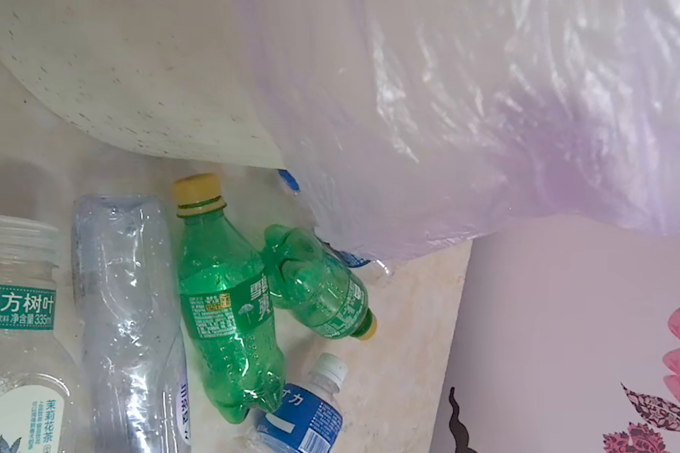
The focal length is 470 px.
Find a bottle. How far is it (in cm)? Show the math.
Location: (220, 271)
Edges: (200, 174), (248, 412)
Size in pixels = √((248 - 200)² + (412 - 174)²) = 243 px
Real size ≈ 15.6 cm
Distance = focal length · real size / size in pixels = 470 · 15.6 / 243 = 30.2 cm
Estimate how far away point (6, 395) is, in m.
0.206
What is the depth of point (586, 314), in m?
0.729
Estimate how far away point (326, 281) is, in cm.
38.5
